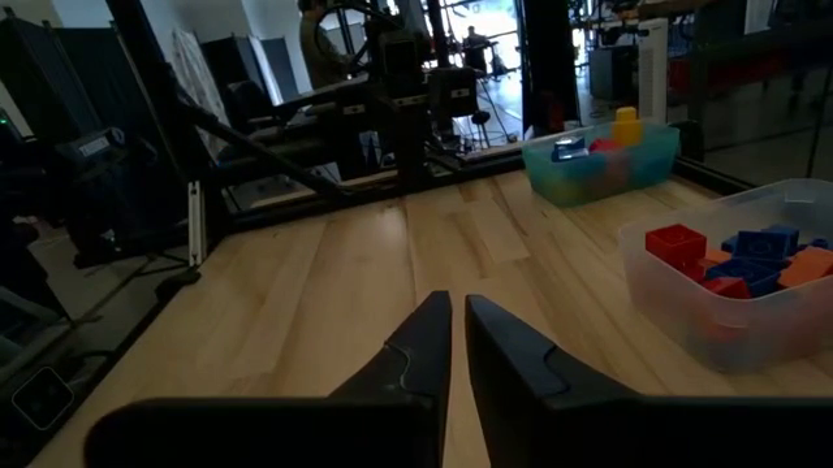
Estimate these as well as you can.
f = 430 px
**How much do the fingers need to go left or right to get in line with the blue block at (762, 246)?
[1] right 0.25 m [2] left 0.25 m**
1

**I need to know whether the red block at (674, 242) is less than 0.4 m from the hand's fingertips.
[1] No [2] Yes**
2

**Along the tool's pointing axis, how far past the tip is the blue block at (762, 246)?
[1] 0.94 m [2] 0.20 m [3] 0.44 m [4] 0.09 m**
2

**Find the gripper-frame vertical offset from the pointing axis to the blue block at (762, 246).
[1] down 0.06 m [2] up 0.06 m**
1

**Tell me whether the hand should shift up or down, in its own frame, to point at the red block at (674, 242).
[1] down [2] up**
1

